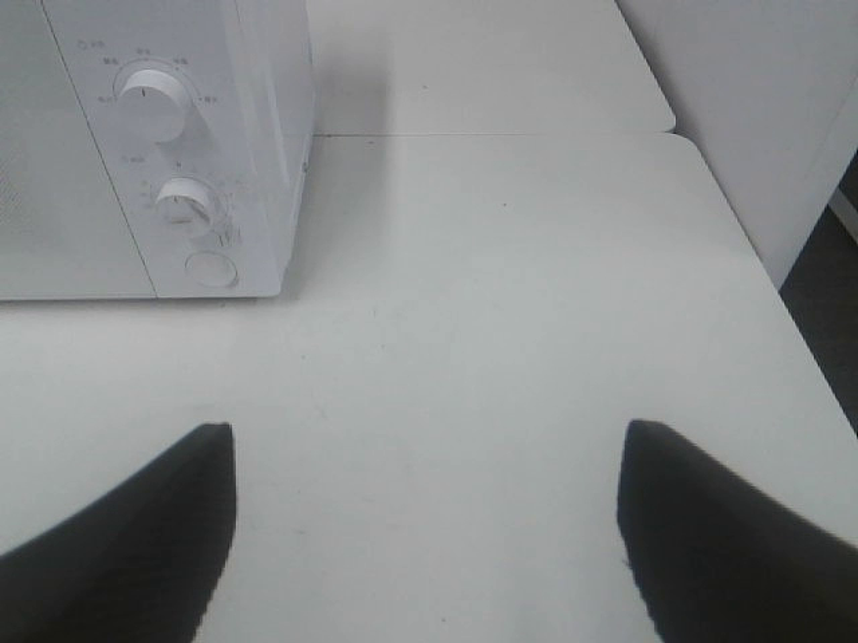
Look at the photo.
Input: Would the round button at (209, 268) survive a crop that discards the left half of the image?
Output: no
Input: Would panning the wrist camera slightly right bring the timer knob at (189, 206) nearer the image centre?
Output: no
